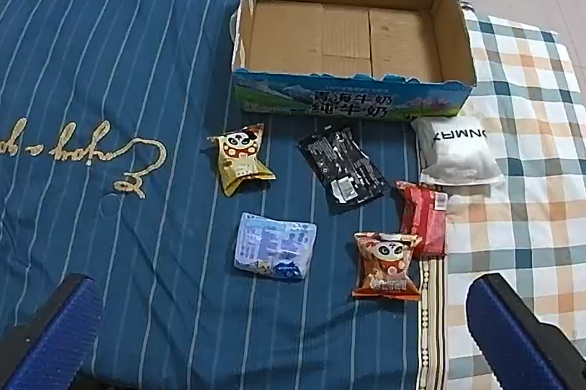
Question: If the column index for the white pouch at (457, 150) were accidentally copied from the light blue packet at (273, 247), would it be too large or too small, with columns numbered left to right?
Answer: Too small.

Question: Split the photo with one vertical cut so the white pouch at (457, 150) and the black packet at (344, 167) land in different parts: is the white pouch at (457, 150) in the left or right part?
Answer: Right.

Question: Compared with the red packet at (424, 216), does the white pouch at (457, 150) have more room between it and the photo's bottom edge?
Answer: Yes.

